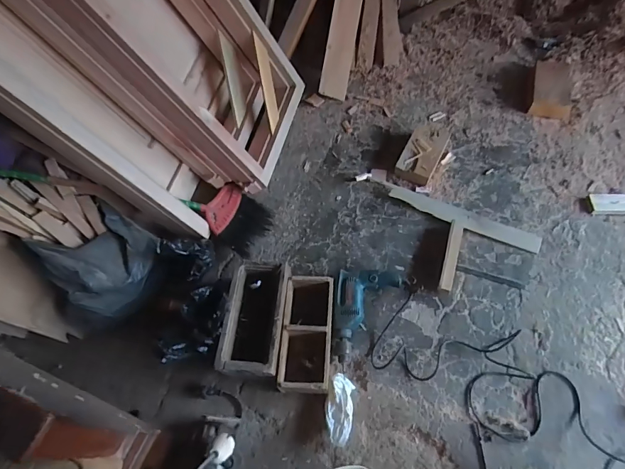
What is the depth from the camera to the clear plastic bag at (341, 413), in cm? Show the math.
Edge pixels: (341, 373), (336, 446)
Physical size parallel to the image plane ~ 19.0 cm
Apparent size = sqrt((341 - 336)**2 + (446 - 373)**2) = 73 px
Focal length ~ 410 px
Depth = focal length * physical size / apparent size = 410 * 19.0 / 73 = 106.7 cm
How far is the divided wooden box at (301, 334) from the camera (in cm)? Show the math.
Edge pixels: (308, 275), (301, 393)
Physical size parallel to the image plane ~ 32.4 cm
Apparent size = sqrt((308 - 301)**2 + (393 - 275)**2) = 118 px
Depth = focal length * physical size / apparent size = 410 * 32.4 / 118 = 112.6 cm
